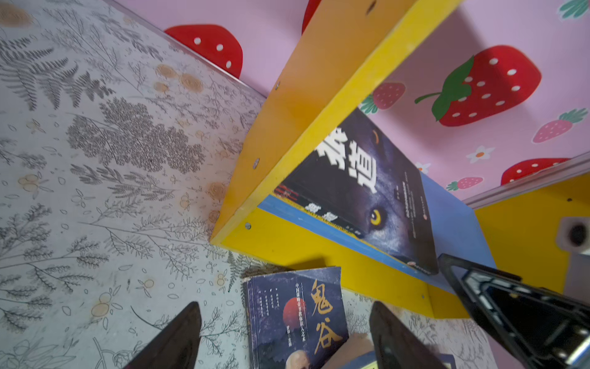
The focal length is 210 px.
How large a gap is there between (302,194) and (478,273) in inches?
6.57

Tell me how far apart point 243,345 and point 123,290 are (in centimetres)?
14.7

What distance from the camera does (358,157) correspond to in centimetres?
23.0

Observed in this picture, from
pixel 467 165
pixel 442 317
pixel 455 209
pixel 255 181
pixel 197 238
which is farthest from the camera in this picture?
pixel 467 165

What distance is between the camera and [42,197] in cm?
20.1

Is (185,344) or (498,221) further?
(498,221)

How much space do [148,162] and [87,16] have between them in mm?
250

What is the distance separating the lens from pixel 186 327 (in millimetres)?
71

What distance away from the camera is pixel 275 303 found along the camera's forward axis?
269 millimetres

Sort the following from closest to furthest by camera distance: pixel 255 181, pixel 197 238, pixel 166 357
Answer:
pixel 166 357 → pixel 255 181 → pixel 197 238

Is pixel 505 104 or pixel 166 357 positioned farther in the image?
pixel 505 104

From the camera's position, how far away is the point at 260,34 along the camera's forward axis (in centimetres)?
41.2

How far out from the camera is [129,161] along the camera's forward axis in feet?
0.86

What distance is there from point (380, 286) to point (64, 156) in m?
0.51

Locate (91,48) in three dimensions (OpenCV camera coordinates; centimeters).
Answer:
(-29.8, -18.7, 30.1)

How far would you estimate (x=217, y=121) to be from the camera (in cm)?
37.1

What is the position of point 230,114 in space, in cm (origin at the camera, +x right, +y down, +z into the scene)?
(-12.3, -12.2, 39.4)

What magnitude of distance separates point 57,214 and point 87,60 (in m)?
0.22

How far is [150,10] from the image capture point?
1.274 feet

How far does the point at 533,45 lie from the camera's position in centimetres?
40.5

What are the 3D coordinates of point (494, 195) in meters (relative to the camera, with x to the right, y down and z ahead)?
(0.656, 0.035, 0.707)

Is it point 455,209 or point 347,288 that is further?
point 455,209

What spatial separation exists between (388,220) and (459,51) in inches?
15.72
